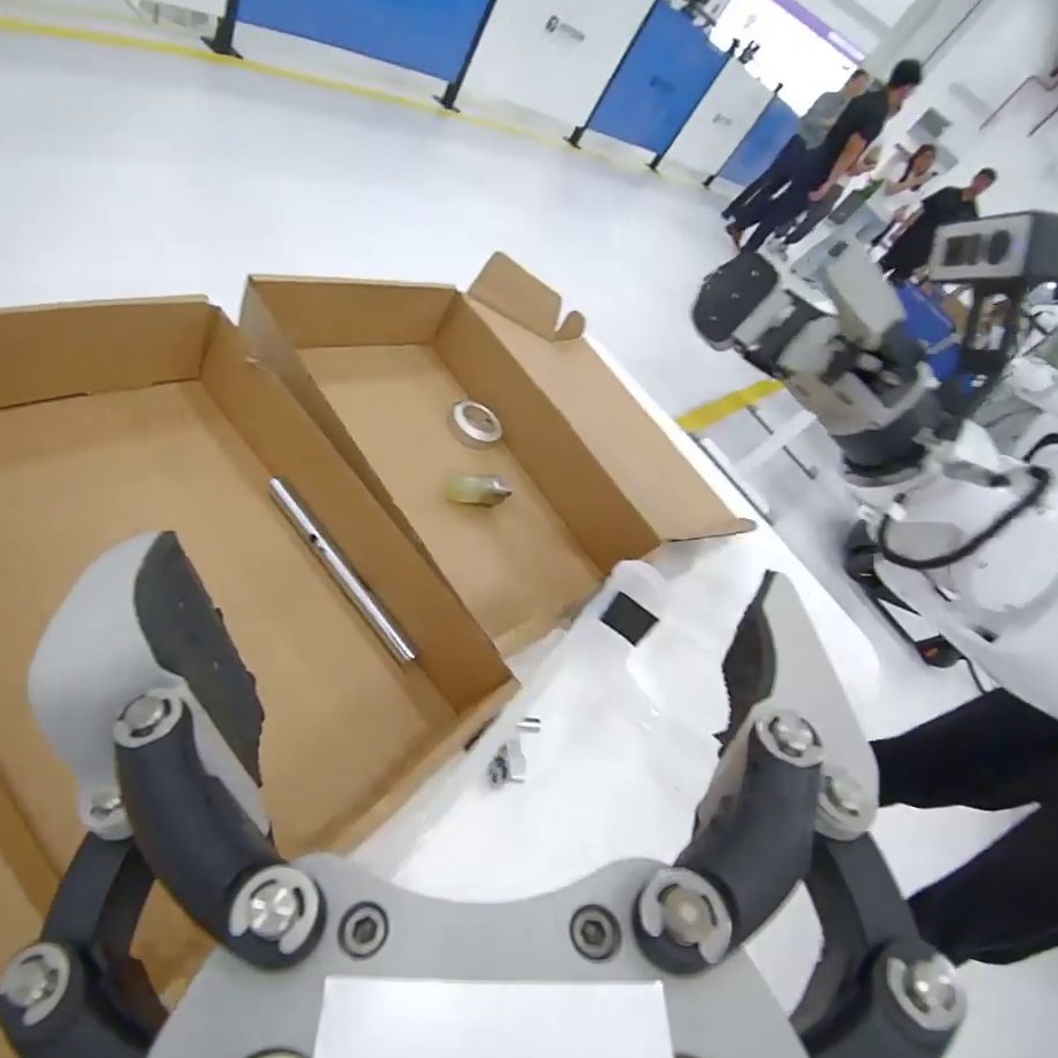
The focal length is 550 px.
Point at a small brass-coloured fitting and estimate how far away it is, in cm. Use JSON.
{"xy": [476, 492], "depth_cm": 44.6}
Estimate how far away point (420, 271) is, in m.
2.032
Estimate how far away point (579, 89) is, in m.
3.631
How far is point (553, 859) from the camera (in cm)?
32.4
